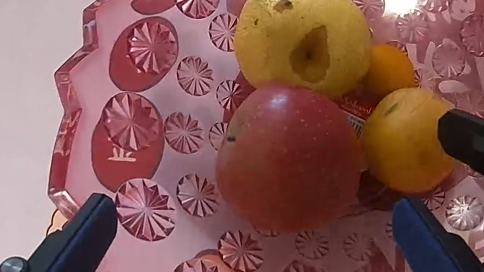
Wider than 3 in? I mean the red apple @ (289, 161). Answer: No
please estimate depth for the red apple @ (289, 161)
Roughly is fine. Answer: 5 in
